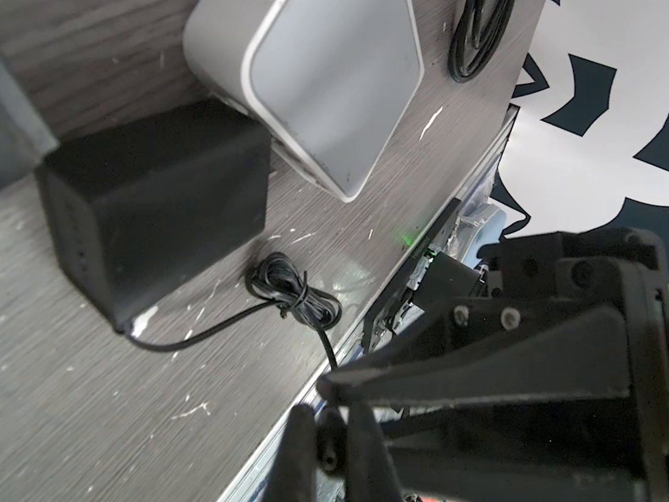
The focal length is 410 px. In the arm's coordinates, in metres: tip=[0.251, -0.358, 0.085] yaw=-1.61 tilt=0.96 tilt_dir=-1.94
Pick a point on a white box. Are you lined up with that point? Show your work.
White box: at (302, 34)
Spot straight below the gripper: (131, 275)
Offset right in the picture ≈ 0.055 m
Offset up in the picture ≈ 0.058 m
Picture right, in the arm's axes = (cos(yaw), sin(yaw)) = (cos(-1.61), sin(-1.61)) = (-0.039, -0.999)
Picture up, in the arm's axes = (-sin(yaw), cos(yaw)) = (0.999, -0.039)
Move = offset right × picture right + offset up × picture up = 0.055 × (-0.039, -0.999) + 0.058 × (0.999, -0.039) = (0.056, -0.057) m
New position = tip + move = (0.251, -0.358) + (0.056, -0.057) = (0.307, -0.415) m
Length of the move = √(0.056² + (-0.057)²) = 0.080 m
Lined up (within 0.02 m)? 0.080 ≥ 0.02, so no
